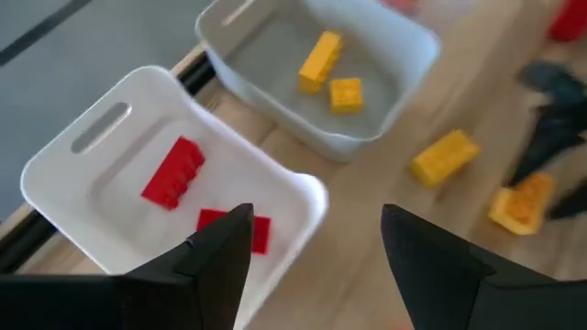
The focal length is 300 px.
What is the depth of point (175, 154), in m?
0.267
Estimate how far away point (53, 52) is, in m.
1.317
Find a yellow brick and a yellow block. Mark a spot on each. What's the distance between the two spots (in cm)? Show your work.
Yellow brick: at (453, 150), depth ≈ 30.0 cm
Yellow block: at (318, 64), depth ≈ 30.9 cm
Gap in the image plane ≈ 16.4 cm
Depth gap = 30.9 - 30.0 = 0.9 cm
Distance = √(gap in the image plane² + depth gap²) = √(16.4² + 0.9²) = 16.4 cm
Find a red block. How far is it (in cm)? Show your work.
Location: (166, 188)
Edges: (157, 203), (194, 143)
Span in the image = √((194 - 157)² + (203 - 143)²) = 70 px
Real span ≈ 6.2 cm
Depth = focal length × real span / span in the image = 300 × 6.2 / 70 = 26.6 cm
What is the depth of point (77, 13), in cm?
139.1
